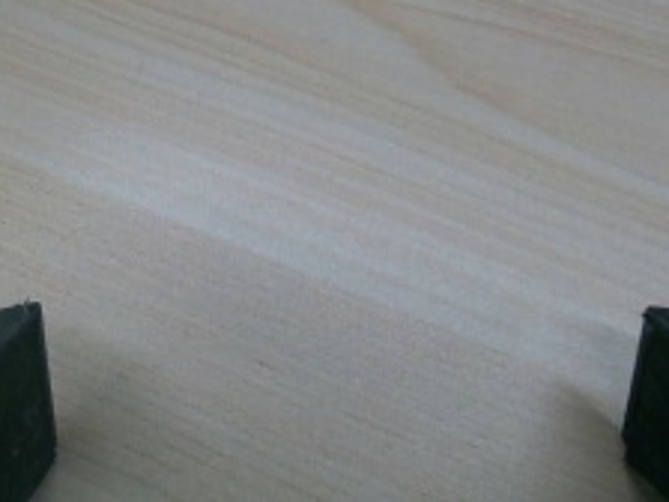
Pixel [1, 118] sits 12.6 cm from the camera.
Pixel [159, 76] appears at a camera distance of 13.5 cm.
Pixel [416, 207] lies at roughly 12.2 cm from the camera.
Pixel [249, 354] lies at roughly 10.4 cm from the camera.
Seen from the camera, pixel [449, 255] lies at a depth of 11.7 cm.
